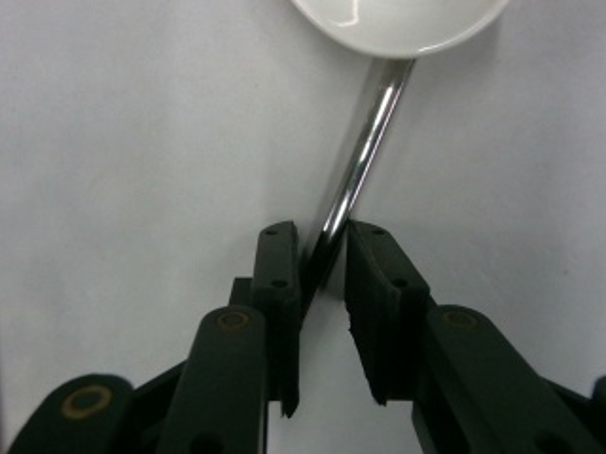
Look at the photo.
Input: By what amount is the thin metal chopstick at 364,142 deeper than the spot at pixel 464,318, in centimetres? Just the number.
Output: 3.4
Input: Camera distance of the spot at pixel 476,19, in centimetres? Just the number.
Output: 9.0
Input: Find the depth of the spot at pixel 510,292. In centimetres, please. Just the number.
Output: 11.2
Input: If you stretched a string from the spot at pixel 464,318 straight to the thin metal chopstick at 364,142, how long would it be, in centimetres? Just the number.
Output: 5.1
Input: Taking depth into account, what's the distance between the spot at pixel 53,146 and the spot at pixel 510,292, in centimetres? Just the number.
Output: 12.5
